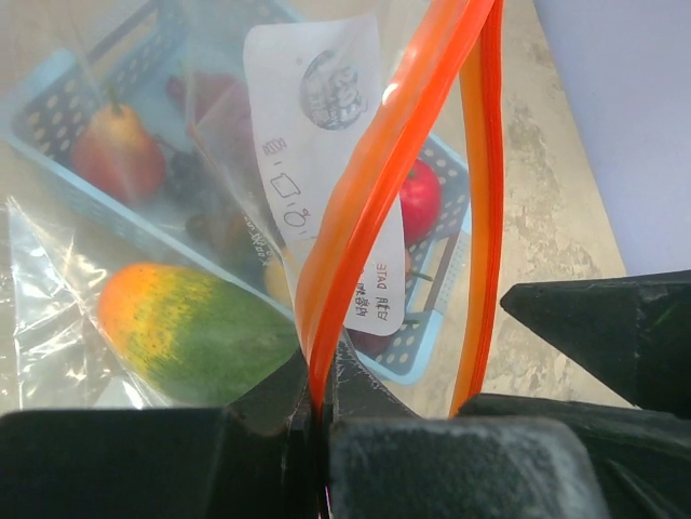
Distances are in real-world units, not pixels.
What distance separates the spot at <44, 268> from the spot at <598, 76>? Approx. 0.785 metres.
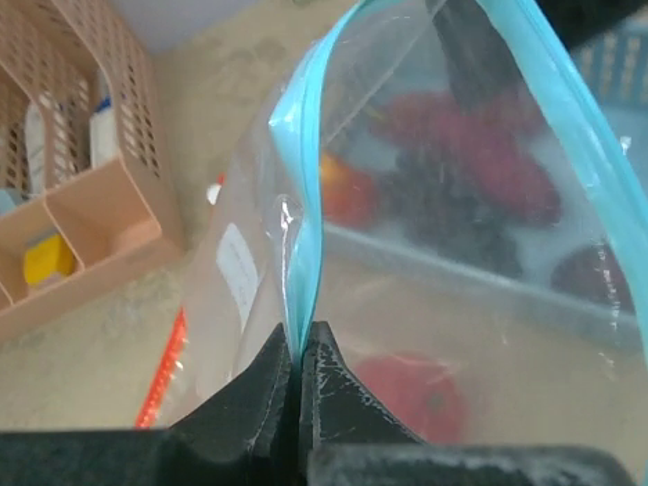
What distance separates the spot at <148, 406> from the spot at <139, 280>? Approx. 0.145 metres.
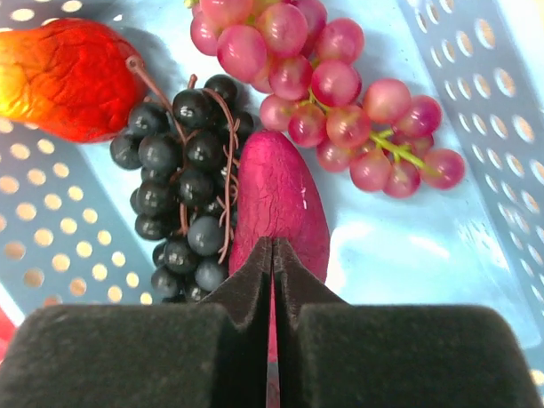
What distance separates the spot at <171, 162> from the spot at <167, 220>? Approx. 0.034 metres.
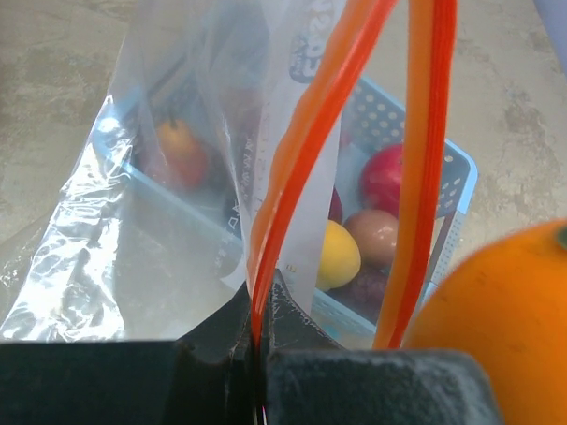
What distance separates the spot at <1, 160> from the spot at <505, 200>? Approx. 0.566 metres.
